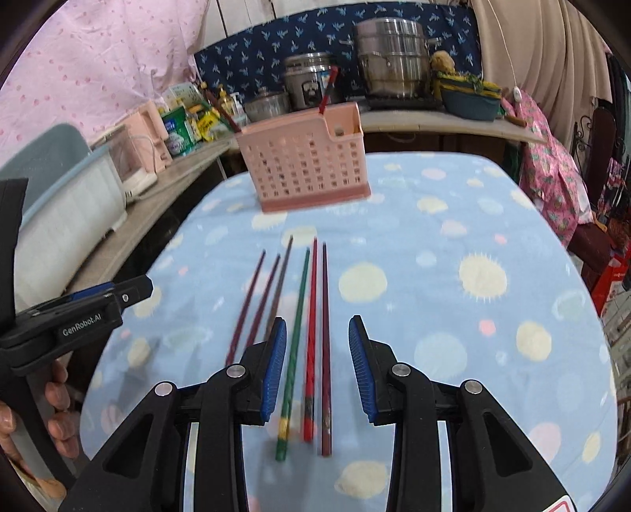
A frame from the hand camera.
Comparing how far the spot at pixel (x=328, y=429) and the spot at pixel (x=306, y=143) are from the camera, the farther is the spot at pixel (x=306, y=143).
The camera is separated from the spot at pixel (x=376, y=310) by 23.1 centimeters.
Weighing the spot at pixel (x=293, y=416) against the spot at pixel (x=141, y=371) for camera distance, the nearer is the spot at pixel (x=293, y=416).
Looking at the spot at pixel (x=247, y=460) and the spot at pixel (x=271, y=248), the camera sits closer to the spot at pixel (x=247, y=460).
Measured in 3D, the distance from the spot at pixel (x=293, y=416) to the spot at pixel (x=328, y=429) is 3.2 centimeters.
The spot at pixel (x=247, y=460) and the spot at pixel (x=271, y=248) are 26.0 centimeters apart.
